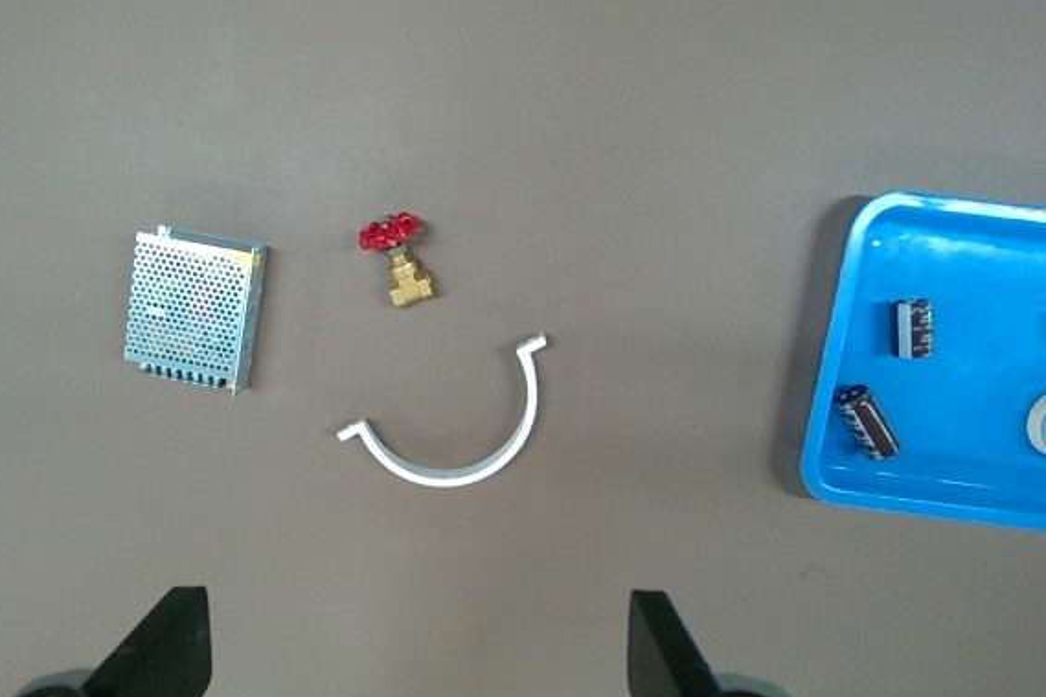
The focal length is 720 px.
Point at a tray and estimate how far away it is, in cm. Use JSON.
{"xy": [958, 405], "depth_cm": 61.8}
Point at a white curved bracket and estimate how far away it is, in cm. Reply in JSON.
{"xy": [477, 471], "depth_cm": 62.4}
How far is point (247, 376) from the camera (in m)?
0.64
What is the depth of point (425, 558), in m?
0.66
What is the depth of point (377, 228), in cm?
57.8
